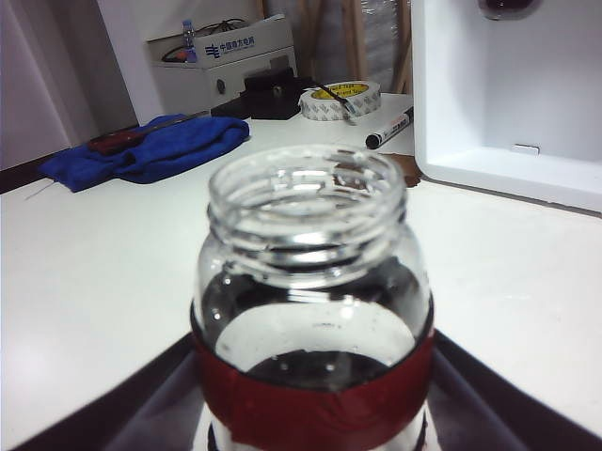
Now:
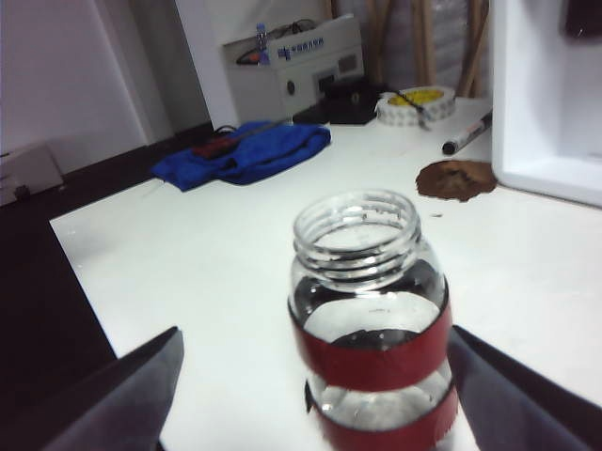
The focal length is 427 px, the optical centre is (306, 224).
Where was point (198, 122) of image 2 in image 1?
[128, 124]
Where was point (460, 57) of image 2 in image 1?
[390, 61]
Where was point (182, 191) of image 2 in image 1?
[73, 191]
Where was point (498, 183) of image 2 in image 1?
[422, 177]
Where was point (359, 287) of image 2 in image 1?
moved
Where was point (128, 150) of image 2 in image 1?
[47, 154]
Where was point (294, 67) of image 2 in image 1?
[224, 65]
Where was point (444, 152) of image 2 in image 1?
[367, 145]
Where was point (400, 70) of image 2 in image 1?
[333, 73]
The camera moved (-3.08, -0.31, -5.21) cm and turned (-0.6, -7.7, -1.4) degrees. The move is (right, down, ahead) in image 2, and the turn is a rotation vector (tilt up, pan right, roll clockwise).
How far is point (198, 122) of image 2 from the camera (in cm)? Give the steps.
Same point in image 1: (128, 124)
Lens distortion: small
Corrected for the turn = (128, 124) rotated by (0.6, 7.7, 1.4) degrees = (194, 120)
Parallax in x = 194 - 198 = -4 px, too small to triangulate
Depth ≈ 431.7 cm
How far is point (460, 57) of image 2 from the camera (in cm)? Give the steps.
Same point in image 1: (390, 61)
Lens distortion: small
Corrected for the turn = (390, 61) rotated by (0.6, 7.7, 1.4) degrees = (456, 53)
Parallax in x = 456 - 460 = -4 px, too small to triangulate
Depth ≈ 218.3 cm
